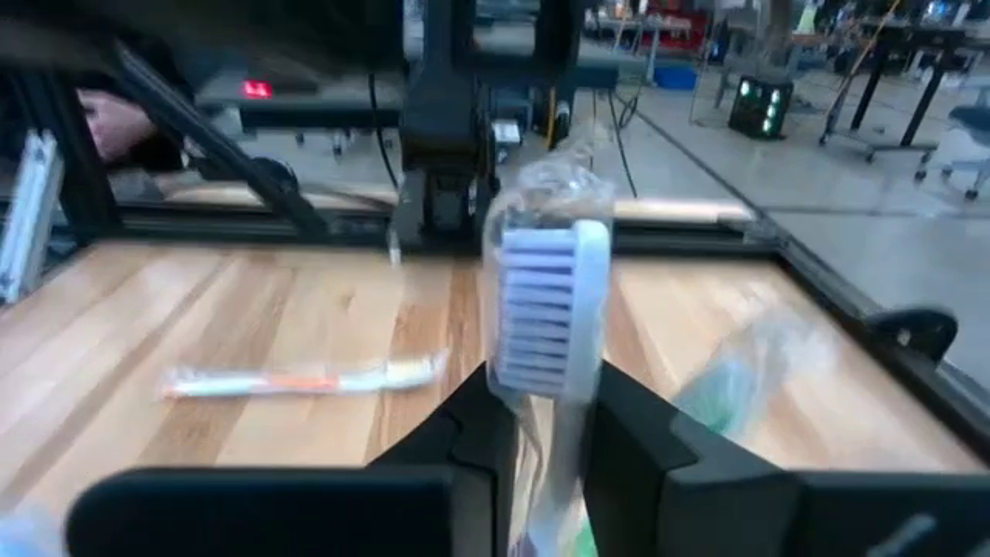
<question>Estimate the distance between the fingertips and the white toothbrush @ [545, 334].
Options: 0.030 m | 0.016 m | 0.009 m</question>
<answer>0.030 m</answer>
